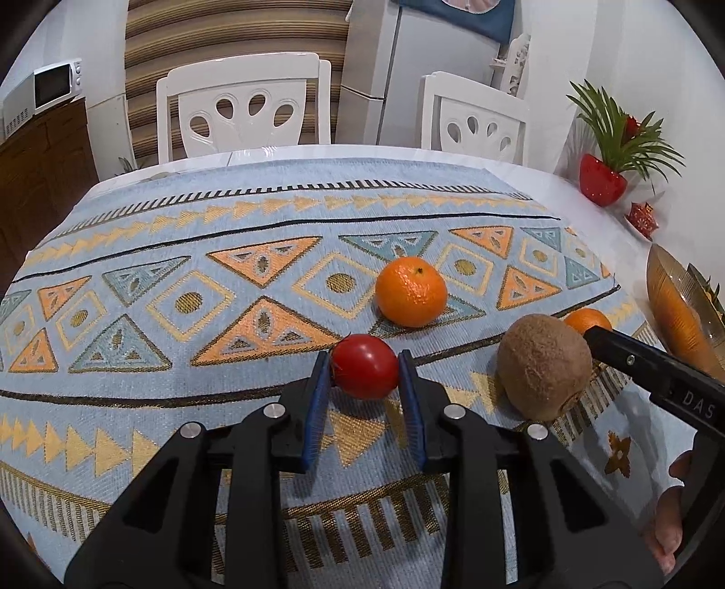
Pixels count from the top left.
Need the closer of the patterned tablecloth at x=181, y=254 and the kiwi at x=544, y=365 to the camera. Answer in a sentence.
Between the kiwi at x=544, y=365 and the patterned tablecloth at x=181, y=254, the nearer to the camera turns out to be the kiwi.
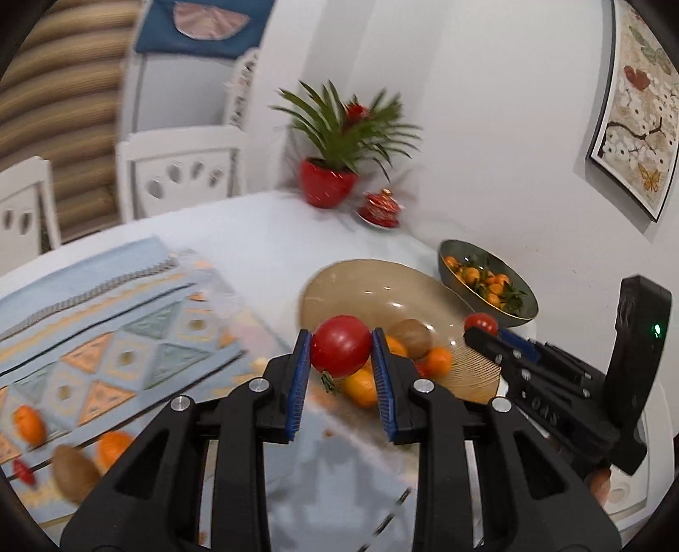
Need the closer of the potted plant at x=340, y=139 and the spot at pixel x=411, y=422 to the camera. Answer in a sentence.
Between the spot at pixel x=411, y=422 and the potted plant at x=340, y=139, the nearer to the camera turns out to be the spot at pixel x=411, y=422.
